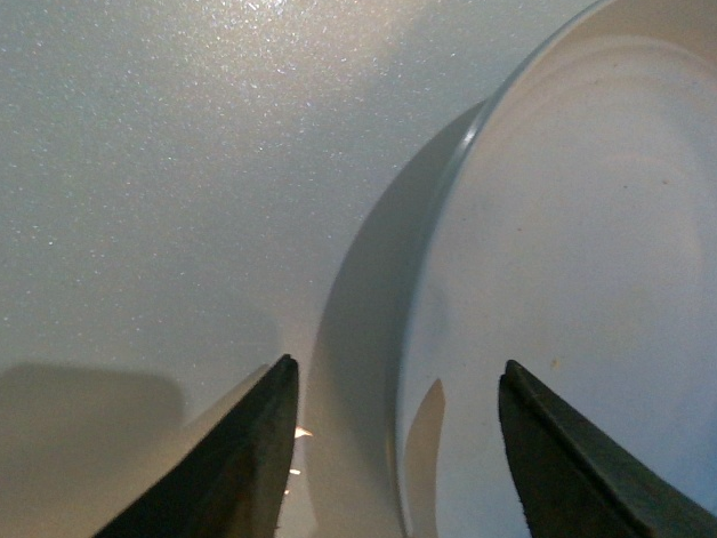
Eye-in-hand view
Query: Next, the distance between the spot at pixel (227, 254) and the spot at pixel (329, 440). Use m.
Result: I'd say 0.052 m.
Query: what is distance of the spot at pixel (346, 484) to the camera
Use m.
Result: The camera is 0.115 m from the spot at pixel (346, 484).
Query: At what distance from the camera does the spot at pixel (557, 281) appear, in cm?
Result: Estimated at 12.9 cm.
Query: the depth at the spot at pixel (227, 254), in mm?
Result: Looks like 104 mm.
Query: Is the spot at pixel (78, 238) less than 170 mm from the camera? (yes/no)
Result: yes
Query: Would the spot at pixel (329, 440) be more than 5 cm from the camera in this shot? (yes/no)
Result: yes
